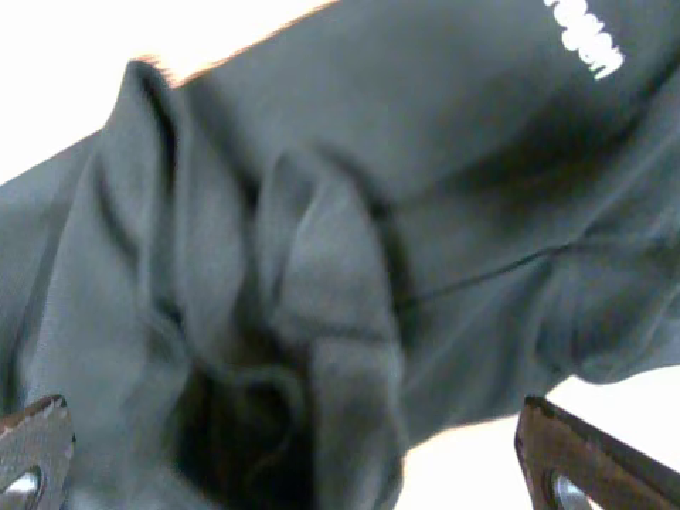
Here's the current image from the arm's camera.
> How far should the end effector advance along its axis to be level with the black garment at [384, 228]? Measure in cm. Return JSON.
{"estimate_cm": 9.5}
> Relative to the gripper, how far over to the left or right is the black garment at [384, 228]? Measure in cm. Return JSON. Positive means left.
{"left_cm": -3.4}
